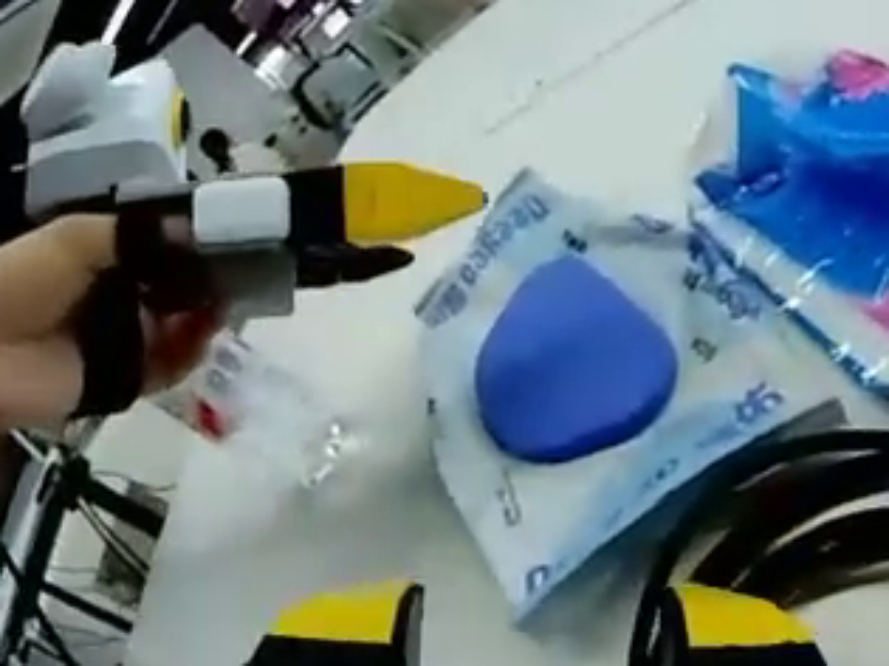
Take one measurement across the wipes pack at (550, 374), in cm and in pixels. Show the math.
True span ≈ 13.3 cm
Opposite edges: (436, 456), (718, 255)
Span in the image = √((718 - 436)² + (456 - 255)²) = 346 px
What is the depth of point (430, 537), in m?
0.232
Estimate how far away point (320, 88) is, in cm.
296.7
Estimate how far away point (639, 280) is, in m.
0.226
